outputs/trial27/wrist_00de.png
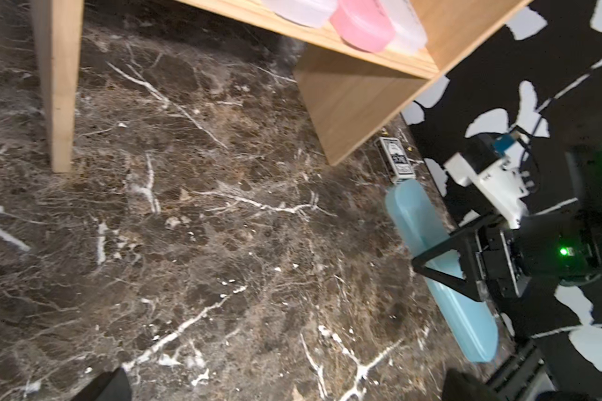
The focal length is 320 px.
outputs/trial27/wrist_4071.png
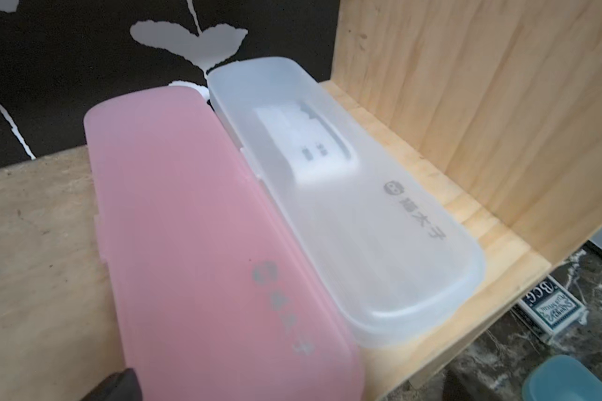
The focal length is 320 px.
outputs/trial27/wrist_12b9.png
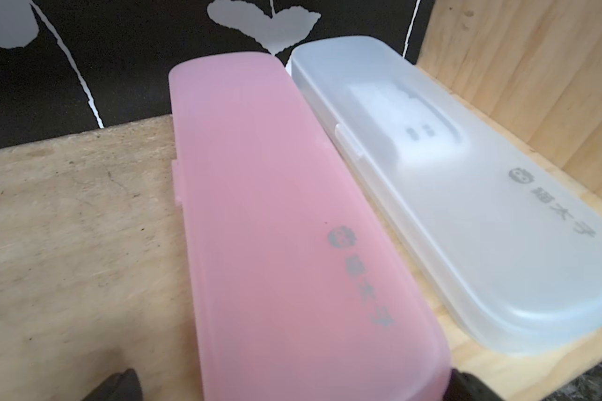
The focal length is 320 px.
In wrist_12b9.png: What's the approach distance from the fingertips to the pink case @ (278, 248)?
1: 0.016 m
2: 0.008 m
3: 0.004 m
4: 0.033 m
4
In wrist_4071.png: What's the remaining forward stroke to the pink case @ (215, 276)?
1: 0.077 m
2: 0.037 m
2
